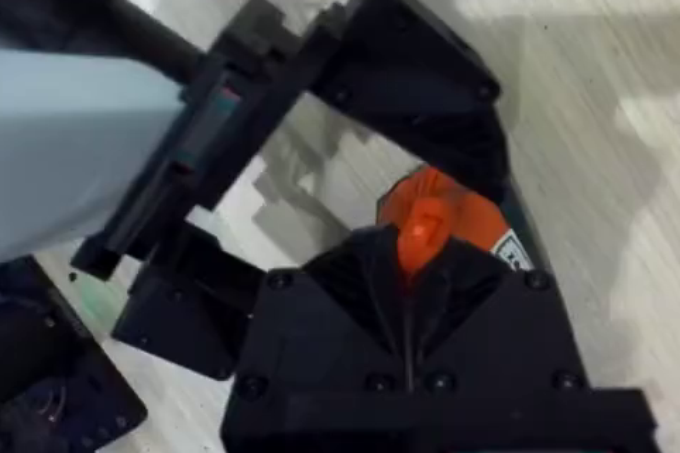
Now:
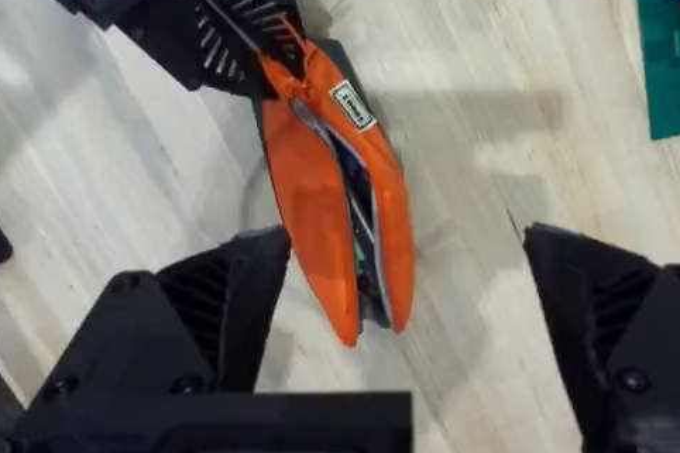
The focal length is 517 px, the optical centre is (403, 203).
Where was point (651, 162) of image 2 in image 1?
out of view
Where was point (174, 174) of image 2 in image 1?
hidden
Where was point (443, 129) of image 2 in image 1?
[635, 262]
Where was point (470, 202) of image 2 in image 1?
out of view
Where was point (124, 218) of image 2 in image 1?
hidden
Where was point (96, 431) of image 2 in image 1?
on the gripper
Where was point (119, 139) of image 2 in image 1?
hidden
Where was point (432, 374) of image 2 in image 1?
out of view
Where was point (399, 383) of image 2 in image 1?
out of view
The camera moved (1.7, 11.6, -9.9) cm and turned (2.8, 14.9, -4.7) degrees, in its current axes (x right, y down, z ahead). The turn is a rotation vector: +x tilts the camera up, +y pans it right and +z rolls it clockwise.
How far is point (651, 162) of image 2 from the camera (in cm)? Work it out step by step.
Same point in image 1: out of view, so can't triangulate
Depth ≈ 42.7 cm
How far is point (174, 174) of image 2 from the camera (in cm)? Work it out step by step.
Same point in image 1: hidden, so can't triangulate
Depth ≈ 41.3 cm
